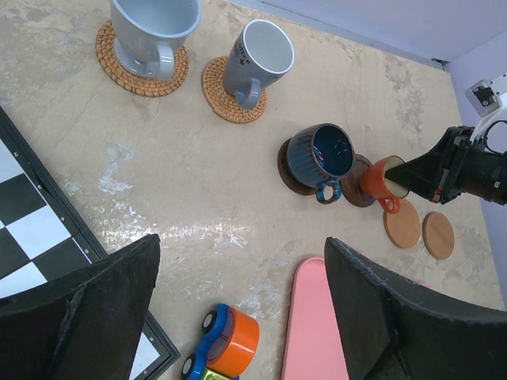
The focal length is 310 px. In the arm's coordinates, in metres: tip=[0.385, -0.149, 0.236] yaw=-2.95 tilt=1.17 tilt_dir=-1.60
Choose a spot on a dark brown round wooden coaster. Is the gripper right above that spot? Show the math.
Dark brown round wooden coaster: pixel (293, 184)
Where the gripper would land: (155, 263)
Offset right in the image: about 0.178 m
Offset up in the image: about 0.114 m
Image right, in the arm's axes = (cos(yaw), sin(yaw)) = (cos(-2.95), sin(-2.95)) = (-0.982, -0.190)
Image up, in the arm's axes = (-sin(yaw), cos(yaw)) = (0.190, -0.982)
Move = offset right * image right + offset up * image up = 0.178 * (-0.982, -0.190) + 0.114 * (0.190, -0.982) = (-0.153, -0.146) m
New position = tip + move = (0.385, -0.149) + (-0.153, -0.146) = (0.232, -0.295) m
Distance to move = sqrt((-0.153)^2 + (-0.146)^2) = 0.211 m
Lined up (within 0.02 m)? 0.211 >= 0.02, so no
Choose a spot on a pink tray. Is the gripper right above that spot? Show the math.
Pink tray: pixel (314, 352)
Where the gripper would land: (155, 263)
Offset right in the image: about 0.213 m
Offset up in the image: about -0.111 m
Image right, in the arm's axes = (cos(yaw), sin(yaw)) = (cos(-2.95), sin(-2.95)) = (-0.982, -0.190)
Image up, in the arm's axes = (-sin(yaw), cos(yaw)) = (0.190, -0.982)
Move = offset right * image right + offset up * image up = 0.213 * (-0.982, -0.190) + (-0.111) * (0.190, -0.982) = (-0.230, 0.069) m
New position = tip + move = (0.385, -0.149) + (-0.230, 0.069) = (0.155, -0.080) m
Distance to move = sqrt((-0.230)^2 + 0.069^2) = 0.240 m
Lined up (within 0.02 m)? 0.240 >= 0.02, so no
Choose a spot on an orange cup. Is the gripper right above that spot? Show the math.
Orange cup: pixel (383, 189)
Where the gripper would land: (155, 263)
Offset right in the image: about 0.308 m
Offset up in the image: about 0.113 m
Image right, in the arm's axes = (cos(yaw), sin(yaw)) = (cos(-2.95), sin(-2.95)) = (-0.982, -0.190)
Image up, in the arm's axes = (-sin(yaw), cos(yaw)) = (0.190, -0.982)
Move = offset right * image right + offset up * image up = 0.308 * (-0.982, -0.190) + 0.113 * (0.190, -0.982) = (-0.281, -0.169) m
New position = tip + move = (0.385, -0.149) + (-0.281, -0.169) = (0.104, -0.318) m
Distance to move = sqrt((-0.281)^2 + (-0.169)^2) = 0.328 m
Lined up (within 0.02 m)? 0.328 >= 0.02, so no
